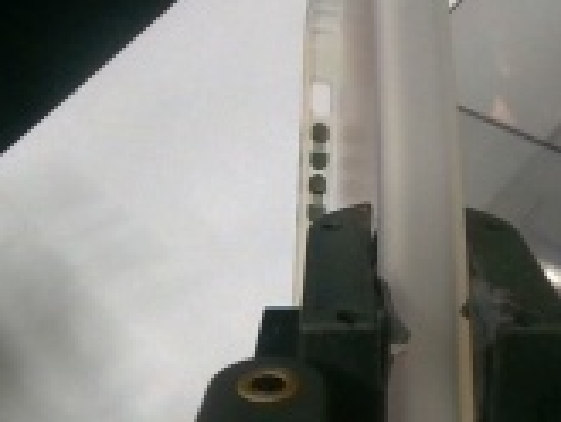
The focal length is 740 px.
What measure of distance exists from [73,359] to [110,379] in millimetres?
28

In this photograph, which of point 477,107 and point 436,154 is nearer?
point 436,154

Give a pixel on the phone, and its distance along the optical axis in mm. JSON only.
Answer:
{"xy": [385, 42], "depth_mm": 104}

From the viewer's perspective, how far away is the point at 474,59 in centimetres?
26.1

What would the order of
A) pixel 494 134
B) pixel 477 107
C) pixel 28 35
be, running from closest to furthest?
pixel 494 134 < pixel 477 107 < pixel 28 35

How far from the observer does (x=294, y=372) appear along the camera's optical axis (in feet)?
0.247

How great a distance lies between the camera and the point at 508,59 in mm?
275

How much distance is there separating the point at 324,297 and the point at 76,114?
0.419 metres

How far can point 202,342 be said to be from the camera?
0.331m

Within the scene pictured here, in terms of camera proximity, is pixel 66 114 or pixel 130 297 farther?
pixel 66 114

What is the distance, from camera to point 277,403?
7.0 centimetres

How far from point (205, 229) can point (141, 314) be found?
0.052m

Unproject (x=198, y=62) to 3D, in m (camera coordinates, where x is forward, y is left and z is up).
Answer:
(0.459, 0.049, 0.090)

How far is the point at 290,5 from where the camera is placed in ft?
1.505

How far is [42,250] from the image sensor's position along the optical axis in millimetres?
411

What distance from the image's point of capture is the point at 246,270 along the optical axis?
34.5cm

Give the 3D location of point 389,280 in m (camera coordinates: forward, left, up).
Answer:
(0.090, -0.013, -0.009)

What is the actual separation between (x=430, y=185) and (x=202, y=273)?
270 millimetres
